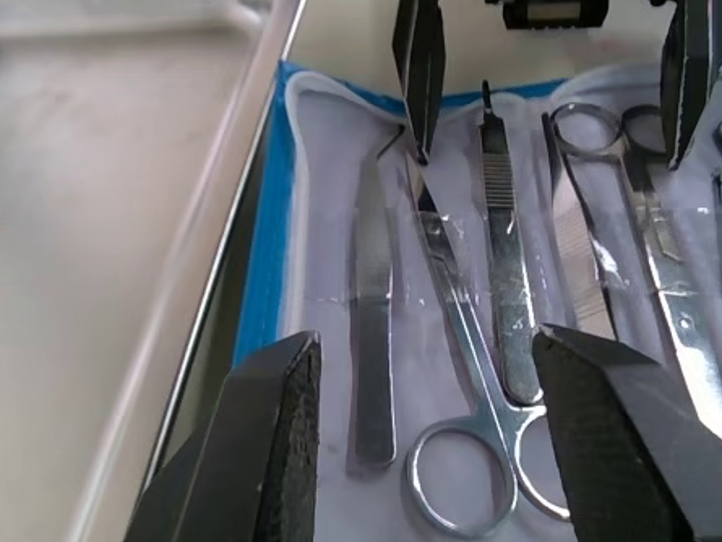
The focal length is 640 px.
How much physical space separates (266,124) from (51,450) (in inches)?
4.54

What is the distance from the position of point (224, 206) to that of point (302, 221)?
2.6 cm

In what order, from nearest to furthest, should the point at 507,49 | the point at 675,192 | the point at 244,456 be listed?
the point at 244,456 < the point at 675,192 < the point at 507,49

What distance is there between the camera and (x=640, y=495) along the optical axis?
0.212ft

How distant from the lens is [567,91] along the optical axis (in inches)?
8.68

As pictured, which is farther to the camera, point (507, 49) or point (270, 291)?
point (507, 49)

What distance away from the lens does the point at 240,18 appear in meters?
0.280

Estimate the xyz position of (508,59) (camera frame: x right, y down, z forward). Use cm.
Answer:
(5.6, -8.0, 24.1)

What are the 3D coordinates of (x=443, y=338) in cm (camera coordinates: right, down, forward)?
(2.1, 1.7, 16.4)

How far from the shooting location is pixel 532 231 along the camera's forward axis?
0.183 m

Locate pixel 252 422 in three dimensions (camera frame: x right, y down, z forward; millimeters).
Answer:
(-12, 17, 69)

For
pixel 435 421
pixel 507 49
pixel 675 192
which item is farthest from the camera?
pixel 507 49

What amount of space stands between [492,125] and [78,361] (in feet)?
0.490

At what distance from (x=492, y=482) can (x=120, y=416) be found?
0.099m

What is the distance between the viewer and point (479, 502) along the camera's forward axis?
136 mm

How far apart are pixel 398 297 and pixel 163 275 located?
76 millimetres

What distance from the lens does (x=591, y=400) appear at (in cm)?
7.9

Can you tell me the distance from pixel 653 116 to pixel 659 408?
0.164 m

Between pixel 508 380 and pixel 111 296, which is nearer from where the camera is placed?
pixel 508 380

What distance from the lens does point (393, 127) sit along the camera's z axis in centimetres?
21.9

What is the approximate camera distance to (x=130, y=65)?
281 mm

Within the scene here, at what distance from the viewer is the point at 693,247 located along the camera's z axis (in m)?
0.173

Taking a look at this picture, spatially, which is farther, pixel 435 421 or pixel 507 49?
pixel 507 49
